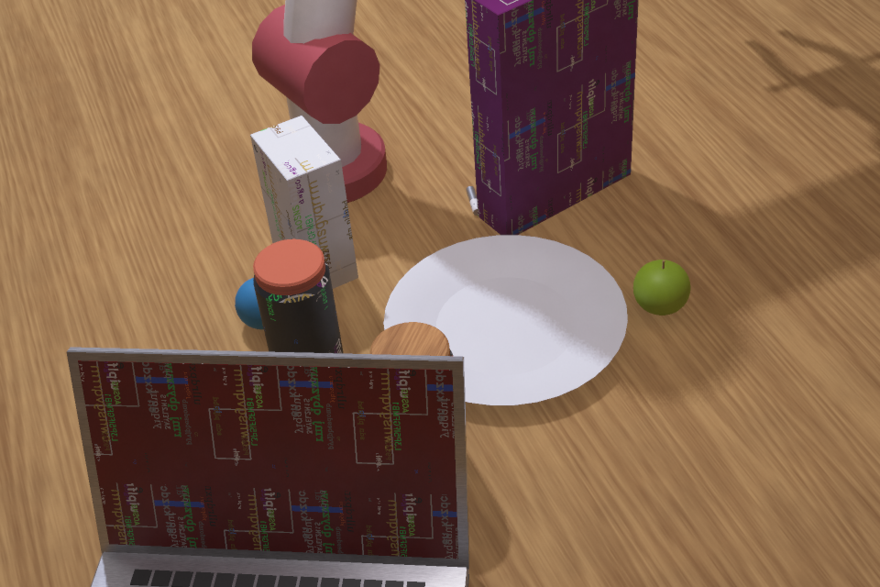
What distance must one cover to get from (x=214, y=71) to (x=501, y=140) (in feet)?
1.85

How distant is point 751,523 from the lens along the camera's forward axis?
1.15 meters

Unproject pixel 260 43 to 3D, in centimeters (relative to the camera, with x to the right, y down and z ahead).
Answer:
(-20.4, -28.4, 145.1)

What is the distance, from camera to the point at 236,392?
1074 mm

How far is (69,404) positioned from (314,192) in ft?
1.10

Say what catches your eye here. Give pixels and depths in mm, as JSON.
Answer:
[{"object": "jar", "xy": [296, 298], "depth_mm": 1214}, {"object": "plate", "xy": [516, 315], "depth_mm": 1362}]

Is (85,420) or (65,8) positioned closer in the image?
(85,420)

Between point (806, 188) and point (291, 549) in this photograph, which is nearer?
point (291, 549)

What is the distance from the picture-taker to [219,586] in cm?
112.5

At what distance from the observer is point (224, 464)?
1106mm

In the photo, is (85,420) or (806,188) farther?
(806,188)

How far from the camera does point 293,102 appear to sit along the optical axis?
4.739 feet

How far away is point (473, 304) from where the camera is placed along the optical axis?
1379 millimetres

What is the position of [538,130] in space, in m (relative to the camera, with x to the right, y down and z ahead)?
(0.107, -0.177, 1.385)

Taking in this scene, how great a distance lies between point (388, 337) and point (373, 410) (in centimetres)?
10.3

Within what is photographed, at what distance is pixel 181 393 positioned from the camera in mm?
1081

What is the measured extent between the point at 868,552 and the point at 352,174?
0.72 meters

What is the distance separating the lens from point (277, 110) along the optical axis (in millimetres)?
1677
